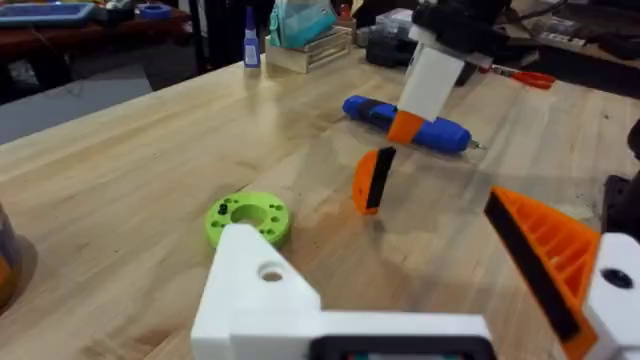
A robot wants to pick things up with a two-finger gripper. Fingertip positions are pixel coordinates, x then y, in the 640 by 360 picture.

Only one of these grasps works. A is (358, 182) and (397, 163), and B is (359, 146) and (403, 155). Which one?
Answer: A

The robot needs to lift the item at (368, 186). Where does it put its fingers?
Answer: [[351, 164], [398, 174]]

